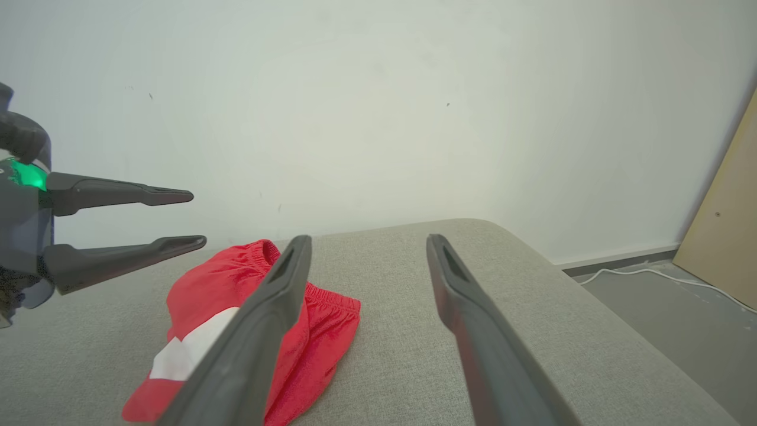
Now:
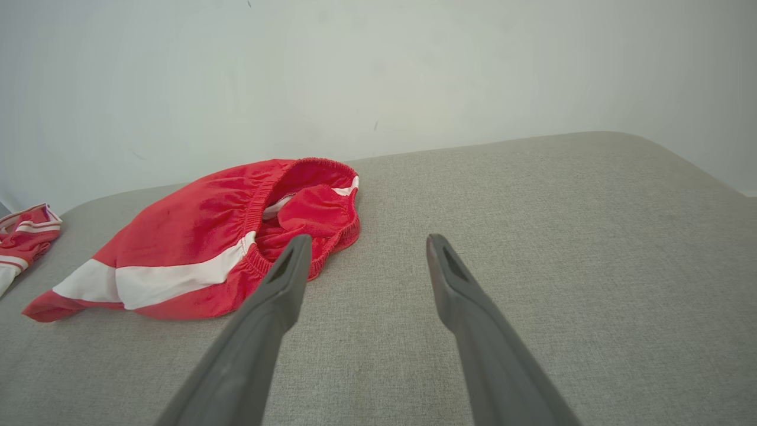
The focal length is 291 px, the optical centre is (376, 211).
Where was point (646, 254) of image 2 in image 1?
hidden
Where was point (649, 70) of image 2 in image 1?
[498, 169]
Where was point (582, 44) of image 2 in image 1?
[447, 149]
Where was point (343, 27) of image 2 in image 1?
[246, 123]
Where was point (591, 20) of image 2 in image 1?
[452, 133]
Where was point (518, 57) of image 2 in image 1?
[400, 157]
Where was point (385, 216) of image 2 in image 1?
hidden
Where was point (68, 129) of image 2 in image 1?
out of view
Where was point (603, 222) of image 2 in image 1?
hidden
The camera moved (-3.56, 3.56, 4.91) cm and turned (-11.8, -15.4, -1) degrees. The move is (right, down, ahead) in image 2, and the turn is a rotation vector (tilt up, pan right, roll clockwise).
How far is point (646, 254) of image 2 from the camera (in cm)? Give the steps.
In image 1: hidden, so can't triangulate
Depth by eye ~ 23.6 cm
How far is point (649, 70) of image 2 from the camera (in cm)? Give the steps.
In image 1: (498, 169)
Lens distortion: too large to triangulate
Depth by eye ~ 50.5 cm
